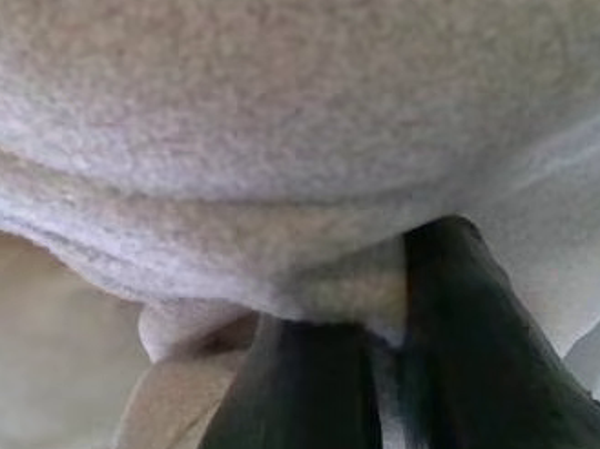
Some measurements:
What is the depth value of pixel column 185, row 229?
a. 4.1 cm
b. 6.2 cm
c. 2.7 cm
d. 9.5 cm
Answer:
b
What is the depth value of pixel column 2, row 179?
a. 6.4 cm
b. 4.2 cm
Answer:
a
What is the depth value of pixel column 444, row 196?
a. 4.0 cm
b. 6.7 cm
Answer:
b
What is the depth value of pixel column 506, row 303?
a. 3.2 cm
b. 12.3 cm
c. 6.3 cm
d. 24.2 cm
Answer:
c
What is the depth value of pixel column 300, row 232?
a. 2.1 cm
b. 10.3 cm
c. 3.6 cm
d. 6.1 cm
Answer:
d
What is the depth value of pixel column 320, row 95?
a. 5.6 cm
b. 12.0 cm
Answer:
a
